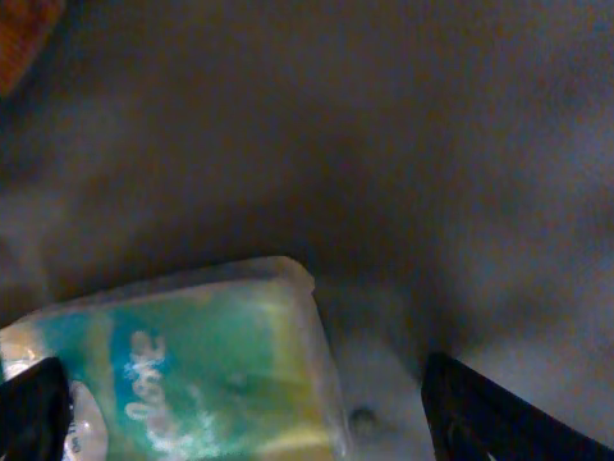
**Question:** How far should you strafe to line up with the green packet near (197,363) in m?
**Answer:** Left 0.010 metres

